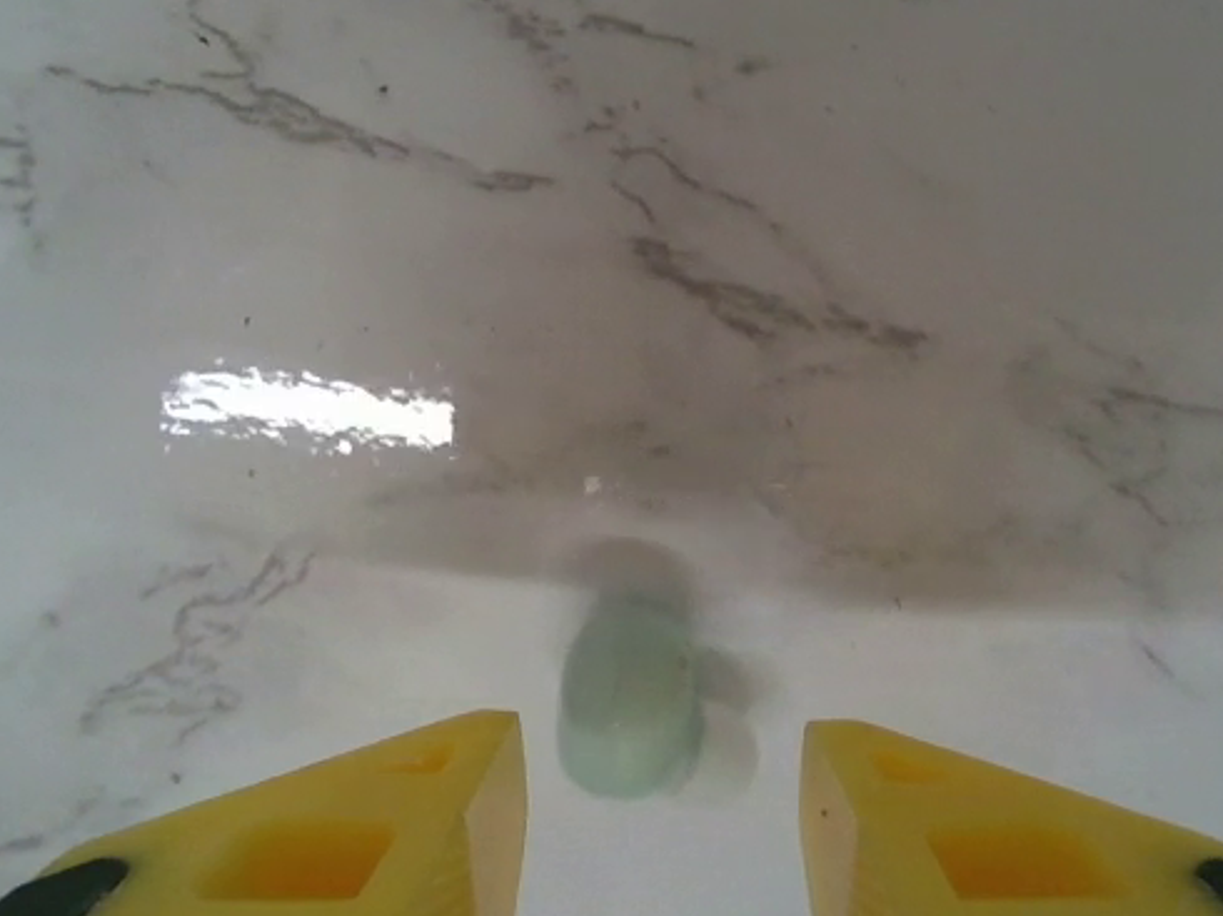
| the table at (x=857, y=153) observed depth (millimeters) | 89 |
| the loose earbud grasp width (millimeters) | 16 |
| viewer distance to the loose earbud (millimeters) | 104 |
